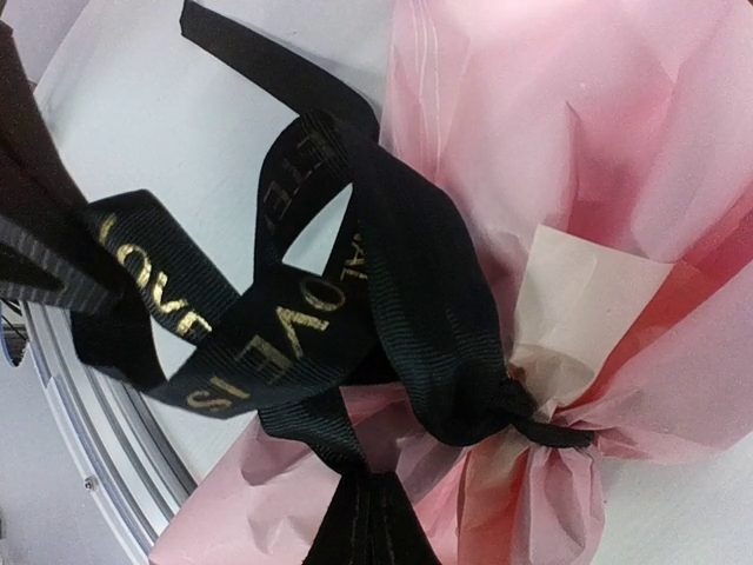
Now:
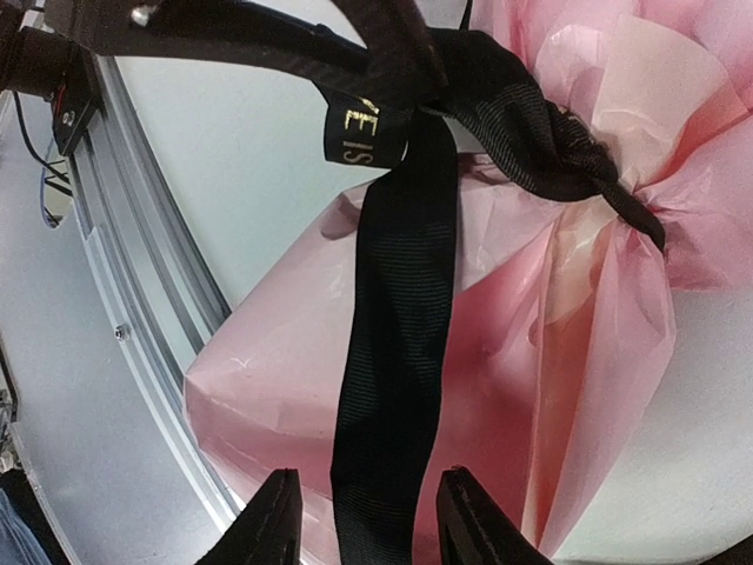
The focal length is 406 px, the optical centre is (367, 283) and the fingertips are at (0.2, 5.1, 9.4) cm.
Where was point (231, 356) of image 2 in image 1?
[183, 554]
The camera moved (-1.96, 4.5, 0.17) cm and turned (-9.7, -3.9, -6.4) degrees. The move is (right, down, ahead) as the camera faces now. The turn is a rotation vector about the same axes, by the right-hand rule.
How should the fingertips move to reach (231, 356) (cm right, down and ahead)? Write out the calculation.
In image 1: (183, 554)
Lens distortion: too large to triangulate
Depth ≈ 12.9 cm
Right of the camera ≈ -4.6 cm
Down from the camera ≈ 2.4 cm
From the fingertips = (right, down, depth) − fingertips = (-4.6, 2.4, 12.9) − (0.2, 5.1, 9.4) = (-4.8, -2.7, 3.5) cm
Would the fingertips close on that exact spot? no
